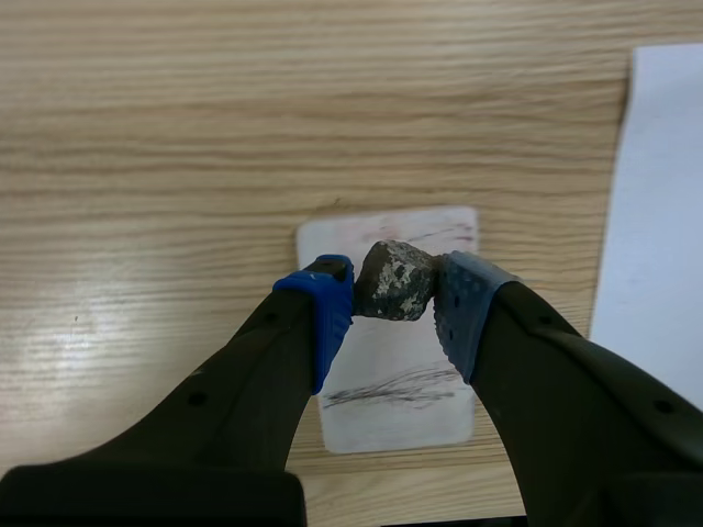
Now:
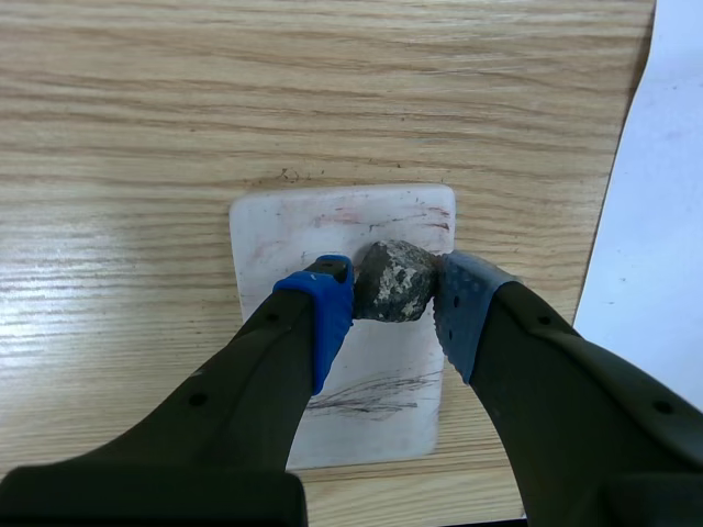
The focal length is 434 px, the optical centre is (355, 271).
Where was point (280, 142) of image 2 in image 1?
[334, 178]
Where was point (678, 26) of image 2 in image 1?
[654, 68]
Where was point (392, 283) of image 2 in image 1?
moved
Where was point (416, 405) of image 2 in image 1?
[453, 395]
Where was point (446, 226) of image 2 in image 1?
[470, 239]
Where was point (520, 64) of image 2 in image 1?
[524, 106]
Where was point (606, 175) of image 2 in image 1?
[607, 191]
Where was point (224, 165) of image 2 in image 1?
[291, 197]
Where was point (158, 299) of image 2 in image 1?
[238, 307]
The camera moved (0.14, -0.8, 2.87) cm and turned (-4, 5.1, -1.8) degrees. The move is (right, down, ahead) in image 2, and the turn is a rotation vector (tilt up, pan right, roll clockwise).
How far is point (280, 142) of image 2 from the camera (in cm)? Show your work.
In image 1: (334, 178)
Lens distortion: small
Corrected for the turn = (334, 178) rotated by (4, -5.1, 1.8) degrees = (298, 144)
Shift in x = 298 − 280 = 18 px
Pixels from centre = 298 − 355 = -57 px
Depth = (focal length × move right − pixels from centre × move ahead) ÷ shift = (434 × 0.14 − (-57) × 2.87) ÷ 18 = (60.76 − (-163.59)) ÷ 18 = 224.35 ÷ 18 = 12.5 cm
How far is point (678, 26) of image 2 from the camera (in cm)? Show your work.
In image 1: (654, 68)
Lens distortion: small
Corrected for the turn = (654, 68) rotated by (4, -5.1, 1.8) degrees = (615, 51)
Shift in x = 615 − 678 = -63 px
Pixels from centre = 615 − 355 = 260 px
Depth = (focal length × move right − pixels from centre × move ahead) ÷ shift = (434 × 0.14 − 260 × 2.87) ÷ (-63) = (60.76 − 746.2) ÷ (-63) = -685.44 ÷ (-63) = 10.9 cm
